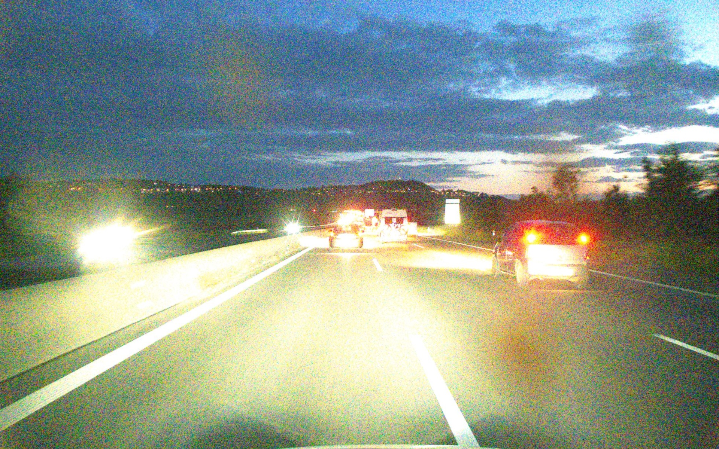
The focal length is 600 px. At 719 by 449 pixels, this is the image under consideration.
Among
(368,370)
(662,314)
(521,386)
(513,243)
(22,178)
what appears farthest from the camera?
(22,178)

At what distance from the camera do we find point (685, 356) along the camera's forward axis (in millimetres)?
7140

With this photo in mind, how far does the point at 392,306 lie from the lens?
37.4 feet

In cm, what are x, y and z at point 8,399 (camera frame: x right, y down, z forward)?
(-311, 148, 527)

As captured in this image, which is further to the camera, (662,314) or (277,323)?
(662,314)

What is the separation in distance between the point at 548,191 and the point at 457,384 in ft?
171

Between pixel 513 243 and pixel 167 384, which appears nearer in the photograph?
pixel 167 384

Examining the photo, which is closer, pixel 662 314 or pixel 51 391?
pixel 51 391

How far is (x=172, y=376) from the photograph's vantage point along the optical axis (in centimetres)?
605

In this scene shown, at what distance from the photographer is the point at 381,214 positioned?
4370 centimetres

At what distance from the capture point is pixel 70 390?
555cm

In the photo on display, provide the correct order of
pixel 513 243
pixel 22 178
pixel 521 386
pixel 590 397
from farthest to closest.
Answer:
pixel 22 178 → pixel 513 243 → pixel 521 386 → pixel 590 397

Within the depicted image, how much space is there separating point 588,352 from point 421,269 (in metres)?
13.3

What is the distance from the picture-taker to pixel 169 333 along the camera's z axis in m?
8.39

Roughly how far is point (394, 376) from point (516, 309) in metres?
5.48

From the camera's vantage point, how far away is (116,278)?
894 centimetres

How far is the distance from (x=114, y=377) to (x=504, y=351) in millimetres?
4444

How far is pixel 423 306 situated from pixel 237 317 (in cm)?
356

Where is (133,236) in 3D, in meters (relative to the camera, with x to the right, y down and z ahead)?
(-16.69, 1.06, 43.58)

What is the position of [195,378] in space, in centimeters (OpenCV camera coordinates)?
(-167, 148, 593)

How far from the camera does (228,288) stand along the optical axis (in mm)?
14080

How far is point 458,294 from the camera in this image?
1343cm

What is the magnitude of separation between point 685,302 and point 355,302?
6693mm
